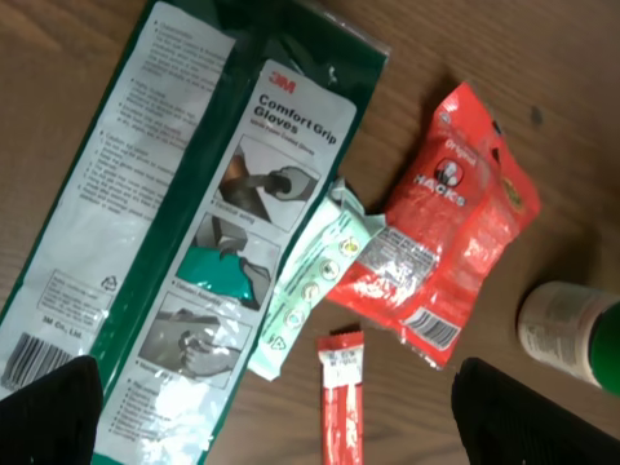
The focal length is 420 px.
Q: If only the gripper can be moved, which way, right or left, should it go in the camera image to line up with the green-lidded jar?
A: Right.
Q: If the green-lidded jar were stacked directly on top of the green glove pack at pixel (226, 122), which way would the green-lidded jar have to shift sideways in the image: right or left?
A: Left.
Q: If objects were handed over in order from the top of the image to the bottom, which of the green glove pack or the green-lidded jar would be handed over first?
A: The green glove pack.
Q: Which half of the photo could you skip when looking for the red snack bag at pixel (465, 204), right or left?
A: Left.
